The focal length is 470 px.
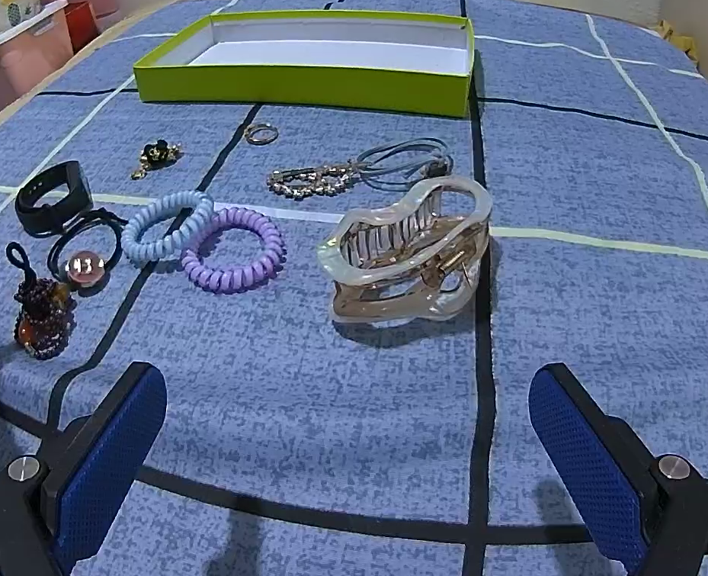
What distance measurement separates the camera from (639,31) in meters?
0.47

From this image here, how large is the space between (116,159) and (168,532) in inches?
10.24

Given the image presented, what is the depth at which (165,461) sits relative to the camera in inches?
6.02

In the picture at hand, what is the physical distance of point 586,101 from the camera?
1.112 feet

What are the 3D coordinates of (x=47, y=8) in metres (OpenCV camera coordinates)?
(-1.047, -0.917, 1.126)

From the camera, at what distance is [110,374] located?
177 mm

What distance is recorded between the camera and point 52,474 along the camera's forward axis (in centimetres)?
6.6

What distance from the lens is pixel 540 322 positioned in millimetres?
197

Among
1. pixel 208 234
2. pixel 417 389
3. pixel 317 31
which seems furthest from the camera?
pixel 317 31

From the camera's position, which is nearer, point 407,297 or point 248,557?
point 248,557

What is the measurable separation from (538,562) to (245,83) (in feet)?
1.15

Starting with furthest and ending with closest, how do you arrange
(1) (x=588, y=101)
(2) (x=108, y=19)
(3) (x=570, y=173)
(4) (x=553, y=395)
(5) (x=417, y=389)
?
(2) (x=108, y=19)
(1) (x=588, y=101)
(3) (x=570, y=173)
(5) (x=417, y=389)
(4) (x=553, y=395)

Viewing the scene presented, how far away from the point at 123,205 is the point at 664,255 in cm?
31.8

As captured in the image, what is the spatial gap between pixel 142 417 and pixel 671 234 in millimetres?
278

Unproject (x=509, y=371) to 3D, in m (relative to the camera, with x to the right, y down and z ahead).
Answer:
(0.062, 0.034, 0.180)

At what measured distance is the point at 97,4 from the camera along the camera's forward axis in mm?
1492

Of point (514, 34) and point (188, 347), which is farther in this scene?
point (514, 34)

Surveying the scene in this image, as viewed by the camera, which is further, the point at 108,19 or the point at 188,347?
the point at 108,19

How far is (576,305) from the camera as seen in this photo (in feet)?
0.66

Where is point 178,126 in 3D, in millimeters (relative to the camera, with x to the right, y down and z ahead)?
(-133, -120, 323)

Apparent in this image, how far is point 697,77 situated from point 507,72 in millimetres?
263

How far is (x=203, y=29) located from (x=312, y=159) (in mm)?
273

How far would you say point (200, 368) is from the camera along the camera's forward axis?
0.606 feet
